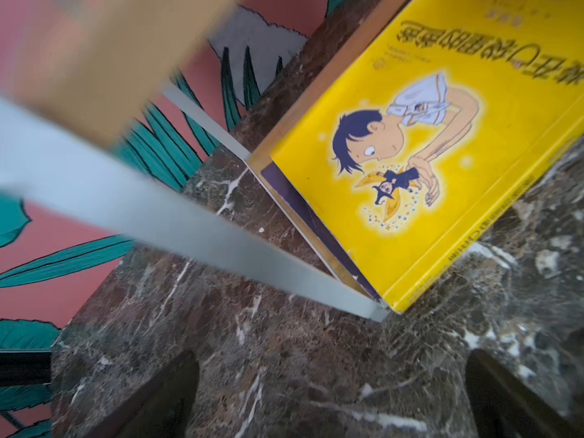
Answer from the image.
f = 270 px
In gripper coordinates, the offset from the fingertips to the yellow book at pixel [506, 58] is four inches to the right, four inches up and five inches forward.
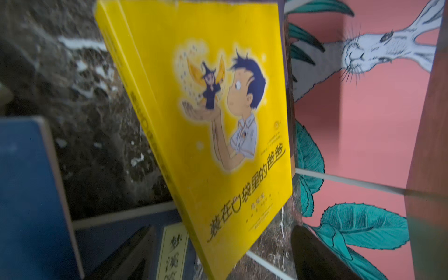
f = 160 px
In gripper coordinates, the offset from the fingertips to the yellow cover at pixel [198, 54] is one inch to the left, four inches up and two inches forward.
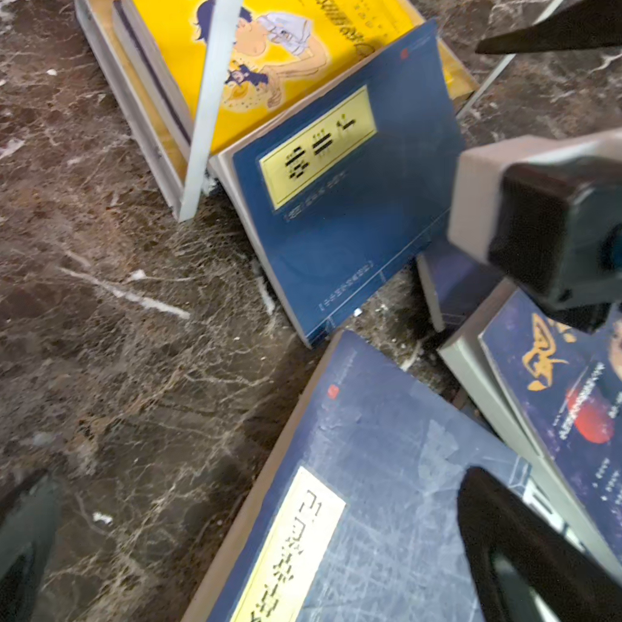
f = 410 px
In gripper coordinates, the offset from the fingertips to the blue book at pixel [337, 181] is two inches to the right, zero inches up and seven inches forward.
